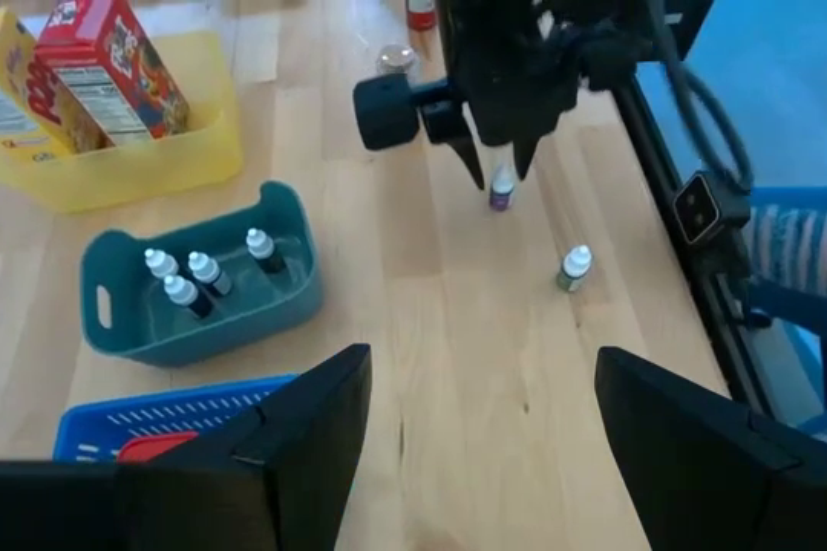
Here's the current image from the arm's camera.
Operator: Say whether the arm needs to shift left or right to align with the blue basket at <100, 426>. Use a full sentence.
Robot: To bring the tool in line with the blue basket at <100, 426>, nudge it left.
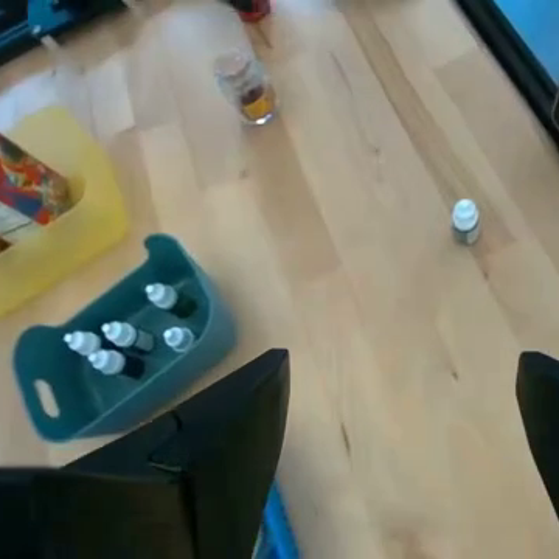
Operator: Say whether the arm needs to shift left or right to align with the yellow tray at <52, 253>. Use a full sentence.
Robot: To bring the tool in line with the yellow tray at <52, 253>, nudge it left.
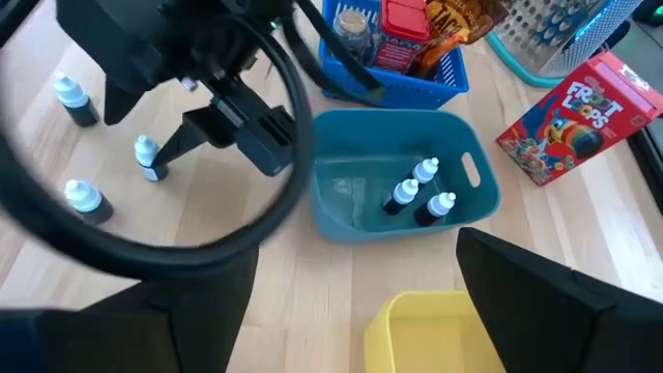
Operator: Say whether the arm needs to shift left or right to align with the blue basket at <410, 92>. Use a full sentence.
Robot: To bring the tool in line with the blue basket at <410, 92>, nudge it right.
